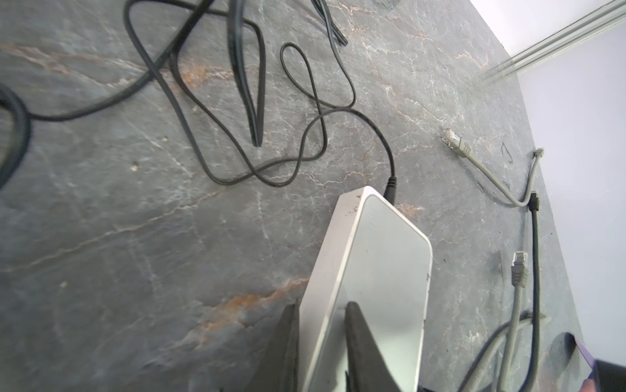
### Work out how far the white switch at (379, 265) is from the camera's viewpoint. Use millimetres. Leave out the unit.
110

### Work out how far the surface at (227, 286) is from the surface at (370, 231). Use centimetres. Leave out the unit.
7

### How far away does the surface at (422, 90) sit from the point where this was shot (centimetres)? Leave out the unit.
23

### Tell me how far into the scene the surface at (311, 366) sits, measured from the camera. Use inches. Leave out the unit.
3

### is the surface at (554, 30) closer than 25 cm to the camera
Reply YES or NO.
NO.

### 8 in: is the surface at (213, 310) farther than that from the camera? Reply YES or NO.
NO.

